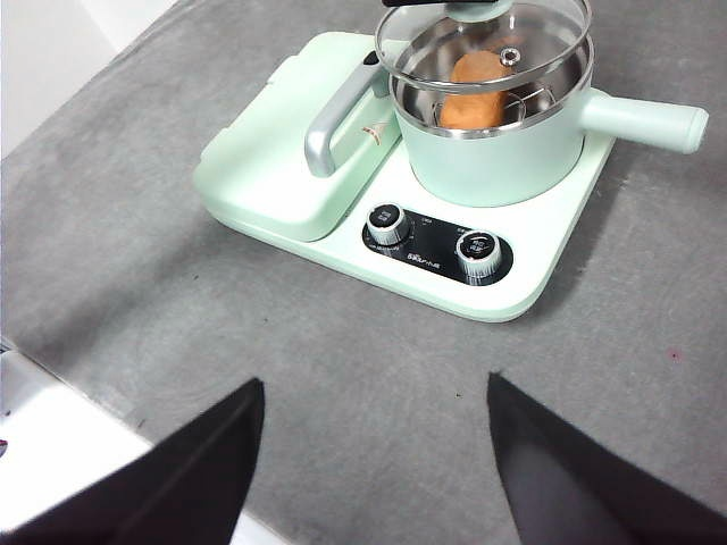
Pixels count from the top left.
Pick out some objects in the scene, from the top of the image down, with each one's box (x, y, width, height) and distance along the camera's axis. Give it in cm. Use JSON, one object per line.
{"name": "mint green pot", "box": [391, 37, 318, 170], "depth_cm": 38.9}
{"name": "orange food item", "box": [440, 51, 71, 78], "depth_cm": 39.5}

